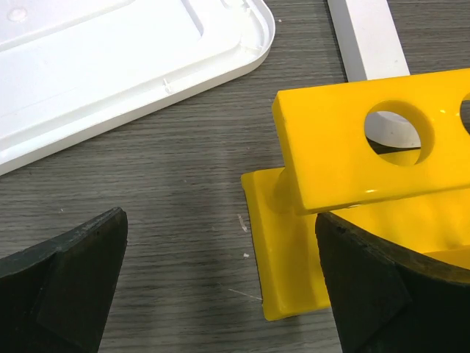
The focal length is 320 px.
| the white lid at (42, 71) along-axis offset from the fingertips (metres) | 0.10 |
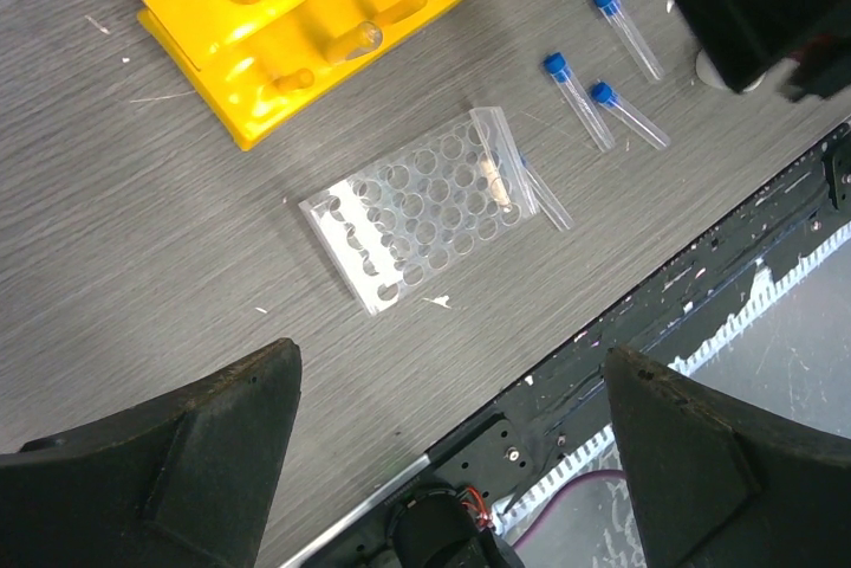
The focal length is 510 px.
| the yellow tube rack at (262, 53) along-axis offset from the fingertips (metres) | 0.18 |
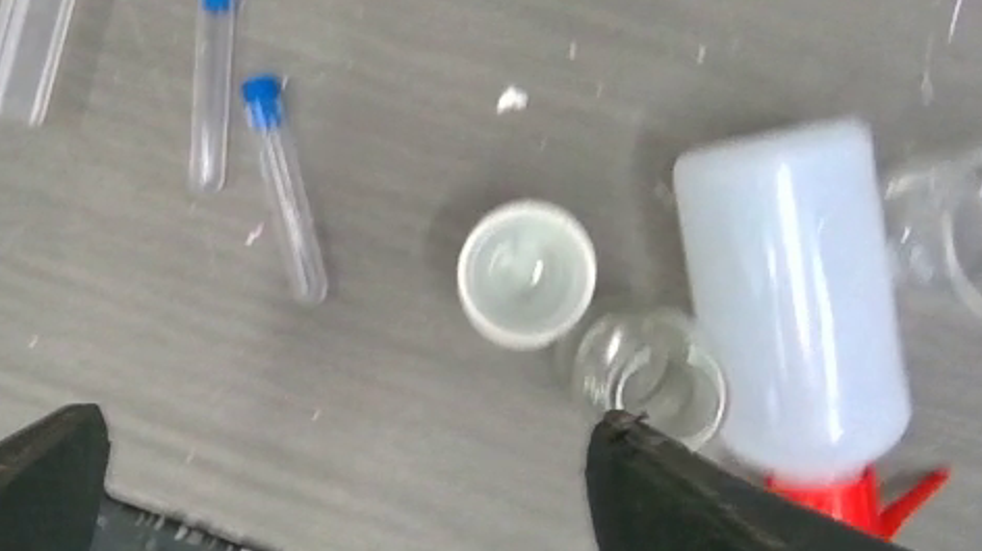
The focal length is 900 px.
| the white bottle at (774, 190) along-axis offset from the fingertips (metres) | 0.12 |
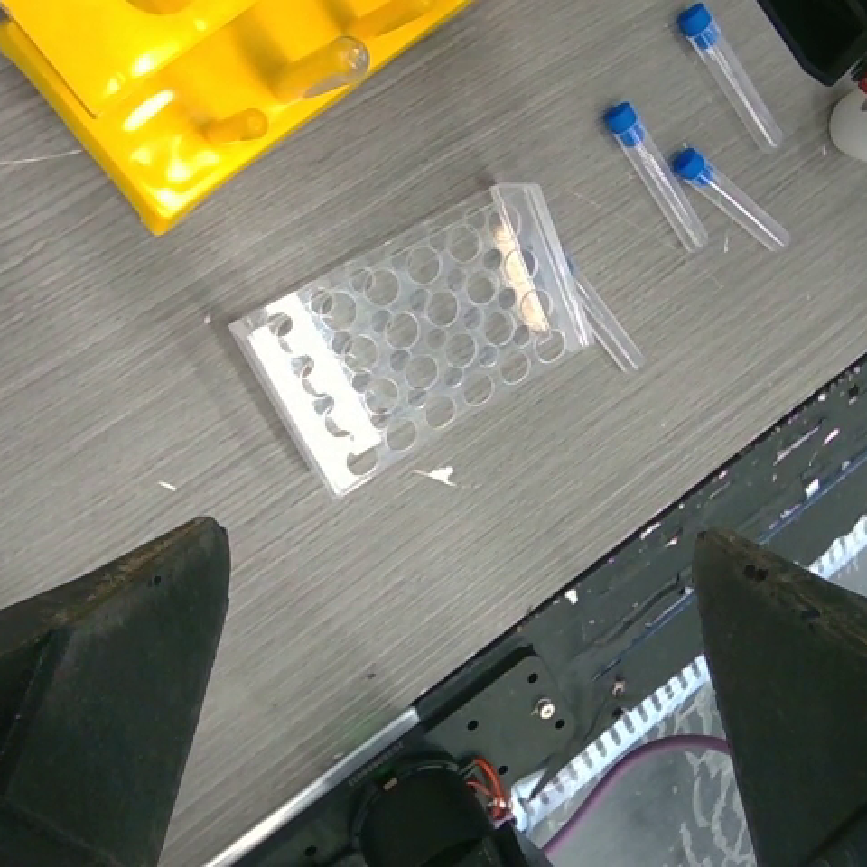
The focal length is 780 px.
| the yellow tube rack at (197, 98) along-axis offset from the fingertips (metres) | 0.18 |
